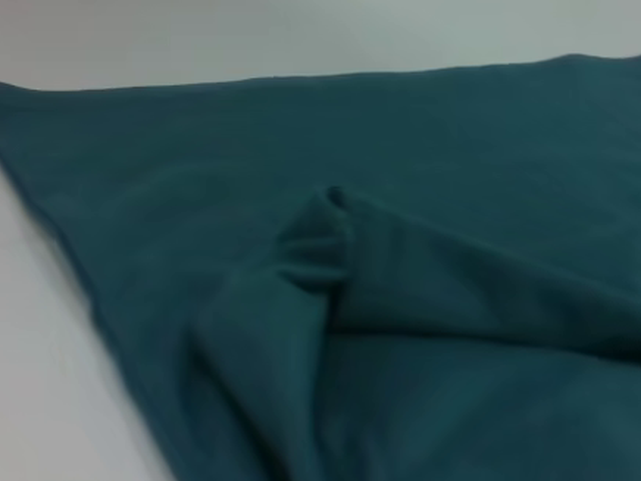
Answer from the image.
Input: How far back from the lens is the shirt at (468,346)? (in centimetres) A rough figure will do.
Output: Approx. 33 centimeters.
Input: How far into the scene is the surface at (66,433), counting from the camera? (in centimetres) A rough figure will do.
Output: Approx. 27 centimeters.
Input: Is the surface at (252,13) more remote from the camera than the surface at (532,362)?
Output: Yes.
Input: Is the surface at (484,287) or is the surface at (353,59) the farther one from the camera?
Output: The surface at (353,59).
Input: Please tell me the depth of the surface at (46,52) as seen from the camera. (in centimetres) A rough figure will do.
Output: Approx. 59 centimeters.
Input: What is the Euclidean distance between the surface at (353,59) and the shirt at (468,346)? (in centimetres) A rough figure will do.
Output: Approx. 36 centimeters.
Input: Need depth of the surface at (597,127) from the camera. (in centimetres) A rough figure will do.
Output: Approx. 56 centimeters.
